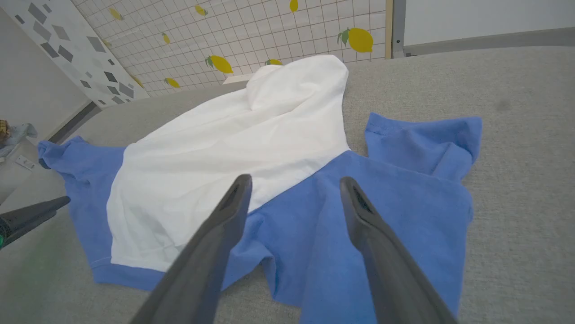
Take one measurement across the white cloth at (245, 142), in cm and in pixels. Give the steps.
Actual span: about 34.5 cm
Endpoints: (111, 231), (347, 76)
Span in pixels = sqrt((347 - 111)^2 + (231 - 76)^2) = 282 px
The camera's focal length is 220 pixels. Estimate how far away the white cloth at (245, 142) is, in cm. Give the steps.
Depth = focal length * actual span / span in pixels = 220 * 34.5 / 282 = 26.9 cm
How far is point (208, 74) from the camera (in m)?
1.053
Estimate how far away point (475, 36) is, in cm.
83.3
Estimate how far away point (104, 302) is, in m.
0.212
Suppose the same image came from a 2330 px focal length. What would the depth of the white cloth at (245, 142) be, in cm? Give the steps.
Depth = focal length * actual span / span in pixels = 2330 * 34.5 / 282 = 285.1 cm
